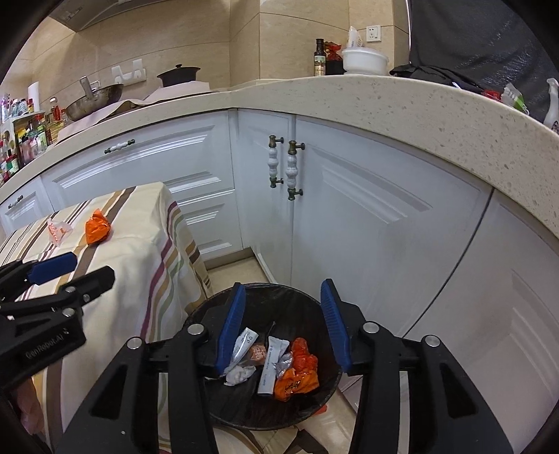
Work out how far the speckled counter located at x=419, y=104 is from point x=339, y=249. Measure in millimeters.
263
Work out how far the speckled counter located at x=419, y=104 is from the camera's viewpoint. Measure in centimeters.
12.3
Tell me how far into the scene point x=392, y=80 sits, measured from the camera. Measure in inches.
5.3
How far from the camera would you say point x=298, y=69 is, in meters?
0.685
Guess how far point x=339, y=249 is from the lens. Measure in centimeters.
35.2
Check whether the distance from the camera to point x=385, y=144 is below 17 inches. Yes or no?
Yes
